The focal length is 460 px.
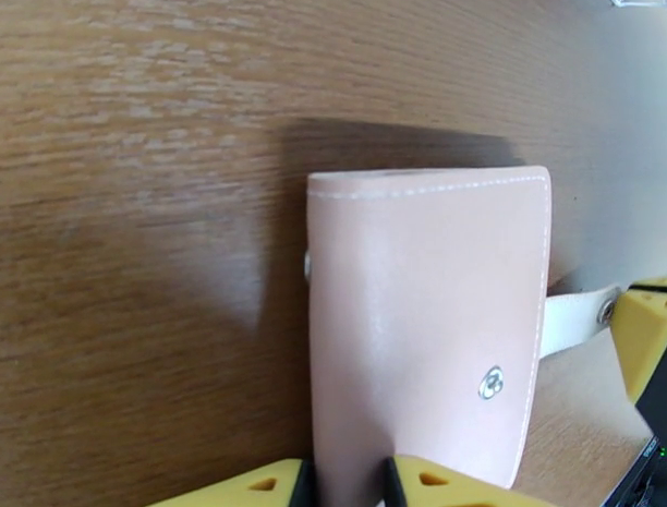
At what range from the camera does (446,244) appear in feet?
0.27

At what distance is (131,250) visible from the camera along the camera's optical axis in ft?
0.22

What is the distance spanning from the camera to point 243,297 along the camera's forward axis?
7.9cm

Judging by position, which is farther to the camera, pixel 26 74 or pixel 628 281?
pixel 628 281

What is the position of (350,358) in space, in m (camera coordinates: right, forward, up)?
(0.003, 0.077, -0.018)

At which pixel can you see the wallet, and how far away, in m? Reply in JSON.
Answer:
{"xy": [428, 301], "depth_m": 0.083}

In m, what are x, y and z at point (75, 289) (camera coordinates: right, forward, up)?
(-0.040, 0.062, -0.006)

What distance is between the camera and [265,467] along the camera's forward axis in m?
0.08

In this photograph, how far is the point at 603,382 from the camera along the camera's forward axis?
0.606ft

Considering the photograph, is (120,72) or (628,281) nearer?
(120,72)

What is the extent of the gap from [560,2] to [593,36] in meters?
0.03

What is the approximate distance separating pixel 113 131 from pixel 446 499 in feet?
0.26

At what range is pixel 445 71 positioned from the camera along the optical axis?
0.321 ft

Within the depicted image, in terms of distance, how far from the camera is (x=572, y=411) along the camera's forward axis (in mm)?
168

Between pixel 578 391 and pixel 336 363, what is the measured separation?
14.2 cm

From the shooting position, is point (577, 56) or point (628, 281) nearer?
point (577, 56)

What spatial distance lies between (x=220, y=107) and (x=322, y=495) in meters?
0.07

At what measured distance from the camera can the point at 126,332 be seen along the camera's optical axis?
68 millimetres
